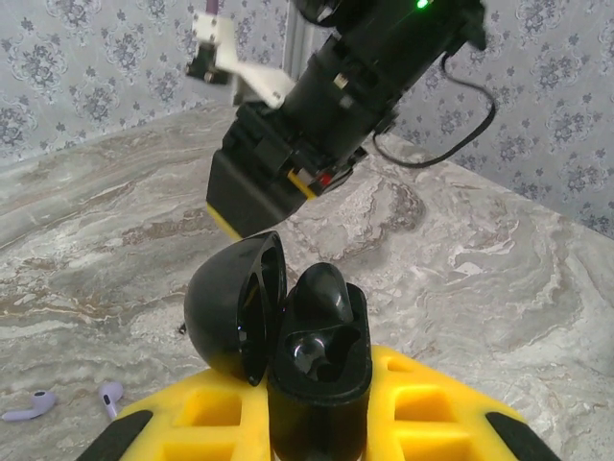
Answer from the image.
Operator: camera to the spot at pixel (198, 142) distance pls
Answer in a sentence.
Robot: The depth is 569 mm.
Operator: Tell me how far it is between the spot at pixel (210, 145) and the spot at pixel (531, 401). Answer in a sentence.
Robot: I get 509 mm.
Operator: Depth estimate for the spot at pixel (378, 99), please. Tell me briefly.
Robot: Roughly 215 mm.
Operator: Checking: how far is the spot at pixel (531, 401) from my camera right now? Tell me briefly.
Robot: Roughly 334 mm.
